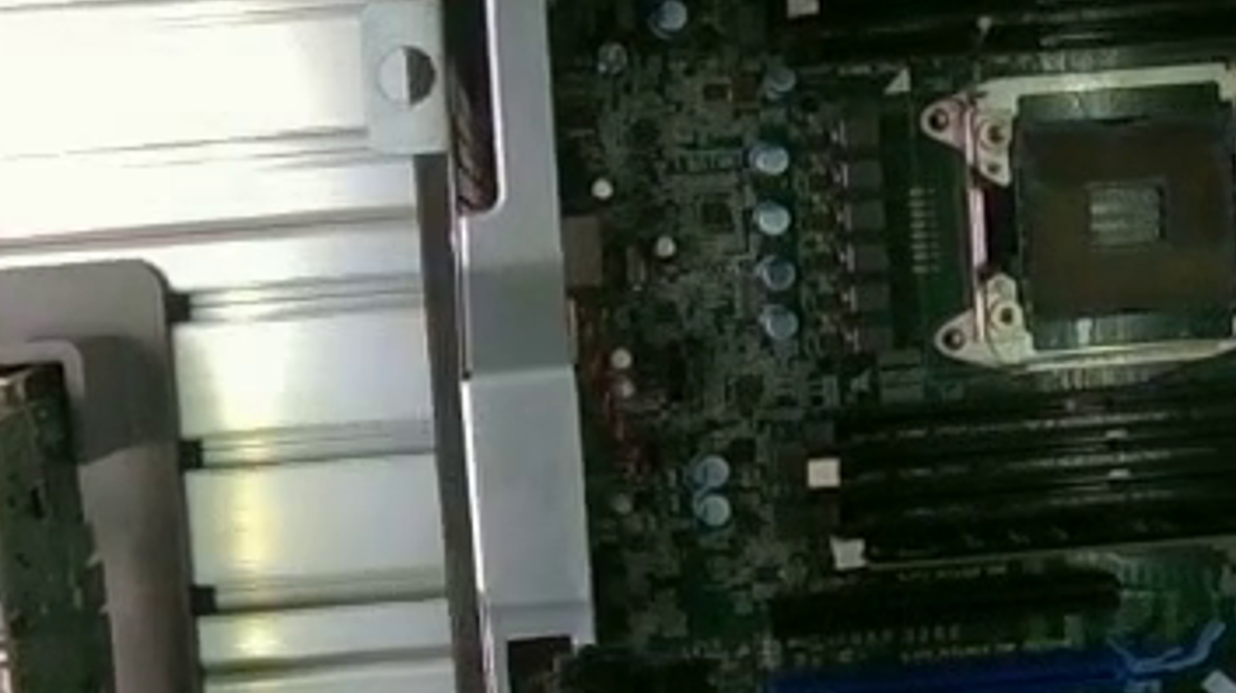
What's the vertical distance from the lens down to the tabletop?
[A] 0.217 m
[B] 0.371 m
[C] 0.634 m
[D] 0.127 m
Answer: B
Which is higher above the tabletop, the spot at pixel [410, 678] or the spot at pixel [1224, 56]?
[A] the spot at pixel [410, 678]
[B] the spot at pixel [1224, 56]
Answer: B
